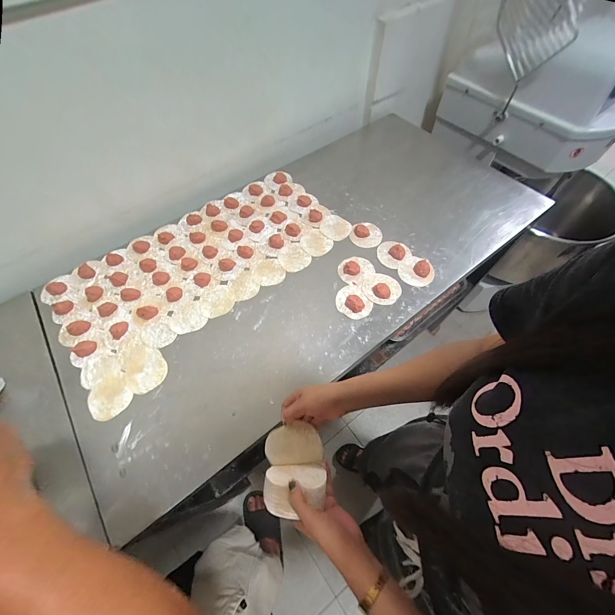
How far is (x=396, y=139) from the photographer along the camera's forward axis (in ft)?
3.062

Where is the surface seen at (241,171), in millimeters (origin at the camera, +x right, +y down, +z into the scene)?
(-207, -428, 869)

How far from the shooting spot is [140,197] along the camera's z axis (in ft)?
2.559

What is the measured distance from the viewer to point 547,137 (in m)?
0.804

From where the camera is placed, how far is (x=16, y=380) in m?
0.566

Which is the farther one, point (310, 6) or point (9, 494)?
point (310, 6)

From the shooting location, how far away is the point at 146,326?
59.5cm

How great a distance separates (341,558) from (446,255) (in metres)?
0.620

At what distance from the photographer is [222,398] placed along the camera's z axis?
52.1 cm

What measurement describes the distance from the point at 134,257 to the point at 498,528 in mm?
797

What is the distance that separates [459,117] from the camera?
0.913m

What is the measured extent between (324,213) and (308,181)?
0.137 metres

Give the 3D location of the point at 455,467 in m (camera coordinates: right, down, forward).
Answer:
(0.115, 0.125, 0.215)

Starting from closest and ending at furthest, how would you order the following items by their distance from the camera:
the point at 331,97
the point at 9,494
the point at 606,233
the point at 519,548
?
the point at 519,548, the point at 9,494, the point at 331,97, the point at 606,233

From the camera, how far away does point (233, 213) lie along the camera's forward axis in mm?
758

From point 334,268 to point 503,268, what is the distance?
83.2 centimetres

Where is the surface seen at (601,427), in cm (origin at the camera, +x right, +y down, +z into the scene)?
(16.0, 6.6, 15.1)

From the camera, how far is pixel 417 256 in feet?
2.186

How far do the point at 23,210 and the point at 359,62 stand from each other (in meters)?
0.837

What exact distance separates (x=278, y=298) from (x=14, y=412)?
21.70 inches

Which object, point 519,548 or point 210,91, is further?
point 210,91

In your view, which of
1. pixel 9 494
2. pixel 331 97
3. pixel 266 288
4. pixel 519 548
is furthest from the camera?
pixel 331 97

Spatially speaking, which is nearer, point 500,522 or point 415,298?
point 500,522
